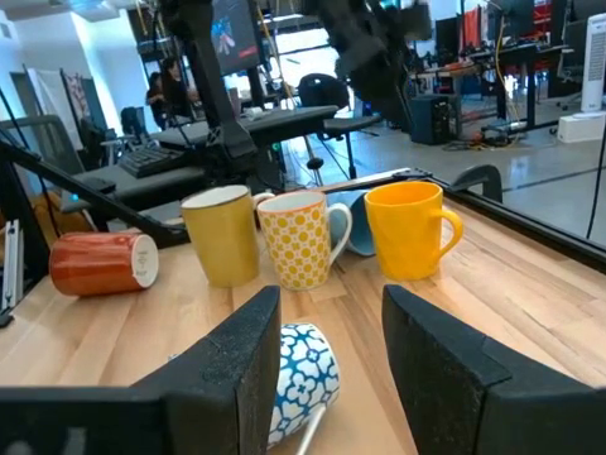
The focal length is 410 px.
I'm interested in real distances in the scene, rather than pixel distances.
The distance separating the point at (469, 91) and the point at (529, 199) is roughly 2.81m.
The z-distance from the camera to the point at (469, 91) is 5.29m.
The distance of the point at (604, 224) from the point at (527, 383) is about 2.99m.
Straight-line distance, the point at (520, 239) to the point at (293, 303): 0.31m.
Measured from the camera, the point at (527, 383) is 0.06m away.
